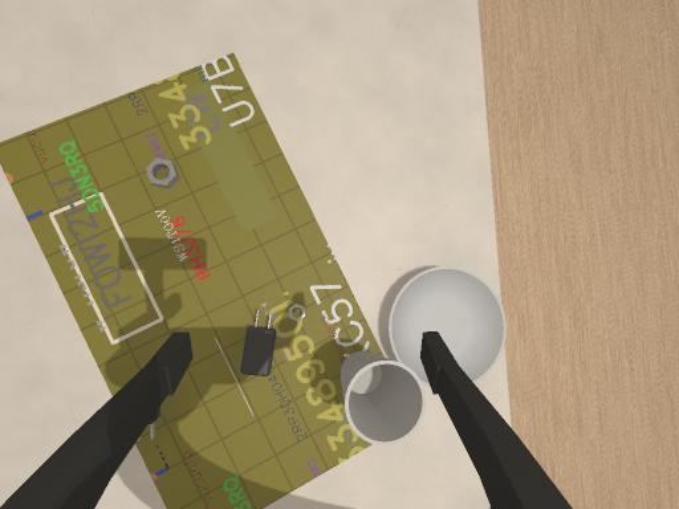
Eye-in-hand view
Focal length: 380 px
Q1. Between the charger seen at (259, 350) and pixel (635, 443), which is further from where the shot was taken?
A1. pixel (635, 443)

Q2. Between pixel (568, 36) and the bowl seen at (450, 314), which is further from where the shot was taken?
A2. pixel (568, 36)

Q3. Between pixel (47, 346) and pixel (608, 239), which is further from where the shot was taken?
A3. pixel (608, 239)

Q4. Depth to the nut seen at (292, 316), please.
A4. 38.9 cm

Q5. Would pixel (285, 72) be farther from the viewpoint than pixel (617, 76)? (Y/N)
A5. N

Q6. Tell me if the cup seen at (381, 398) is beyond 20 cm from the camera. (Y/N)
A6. Y

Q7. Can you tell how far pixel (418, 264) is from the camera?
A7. 41.9 cm

